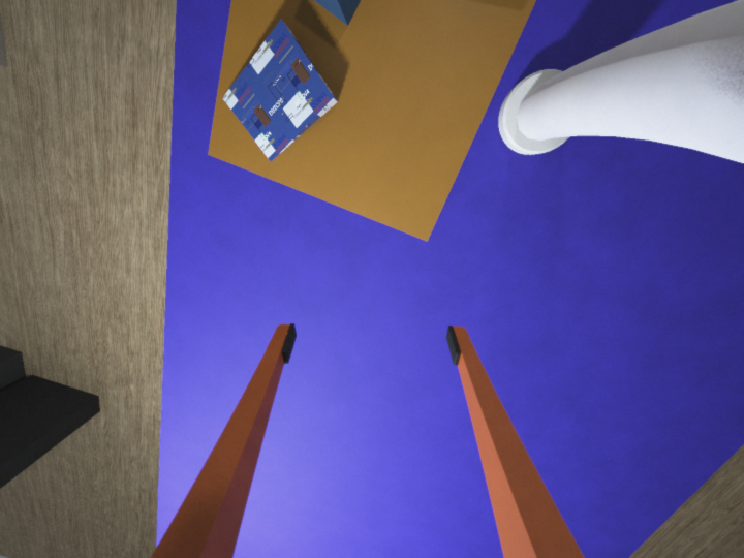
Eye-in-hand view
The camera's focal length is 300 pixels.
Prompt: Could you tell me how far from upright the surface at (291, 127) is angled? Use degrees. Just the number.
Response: 79

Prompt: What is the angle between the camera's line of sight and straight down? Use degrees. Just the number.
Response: 21

